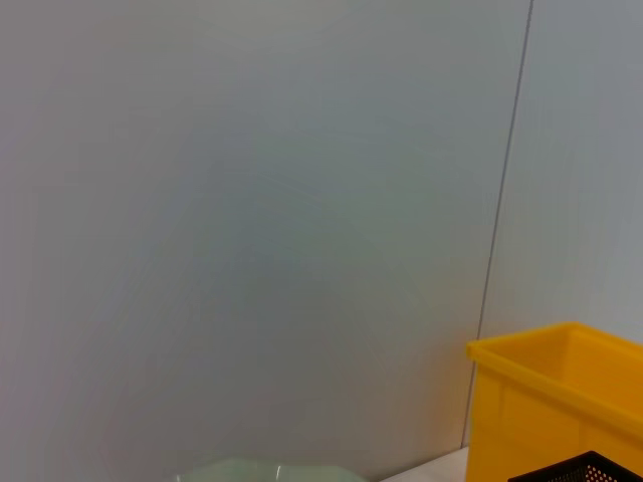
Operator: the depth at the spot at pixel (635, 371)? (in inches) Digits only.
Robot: 19.3
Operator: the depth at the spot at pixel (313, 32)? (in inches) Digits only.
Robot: 14.2
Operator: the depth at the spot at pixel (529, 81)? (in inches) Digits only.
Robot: 19.4
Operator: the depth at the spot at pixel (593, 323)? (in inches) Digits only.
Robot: 25.6
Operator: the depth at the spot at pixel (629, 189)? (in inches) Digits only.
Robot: 24.9
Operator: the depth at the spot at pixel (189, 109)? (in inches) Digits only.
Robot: 13.0
